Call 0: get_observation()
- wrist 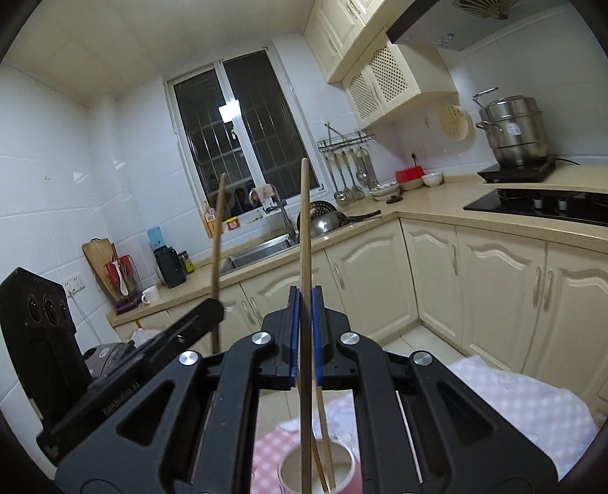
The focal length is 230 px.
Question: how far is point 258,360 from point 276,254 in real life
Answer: In the real scene, point 276,254 and point 258,360 are separated by 108.1 centimeters, point to point.

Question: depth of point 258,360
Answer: The scene depth at point 258,360 is 7.0 centimeters.

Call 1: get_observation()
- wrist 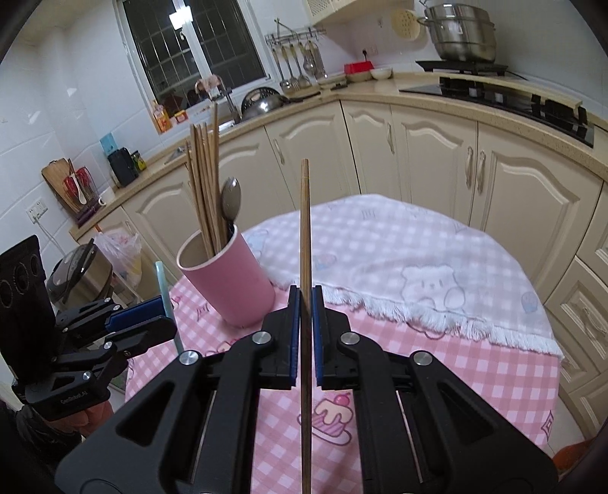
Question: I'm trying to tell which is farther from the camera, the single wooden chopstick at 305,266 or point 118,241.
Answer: Given the single wooden chopstick at 305,266 and point 118,241, the farther one from the lens is point 118,241.

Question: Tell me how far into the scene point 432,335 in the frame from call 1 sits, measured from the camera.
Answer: From the look of it, point 432,335 in the frame from call 1 is 19.6 centimeters from the camera.

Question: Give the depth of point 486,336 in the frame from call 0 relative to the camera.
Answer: The distance from the camera to point 486,336 in the frame from call 0 is 70.2 centimeters.

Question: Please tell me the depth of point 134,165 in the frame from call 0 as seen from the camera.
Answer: The camera is separated from point 134,165 in the frame from call 0 by 132.6 centimeters.

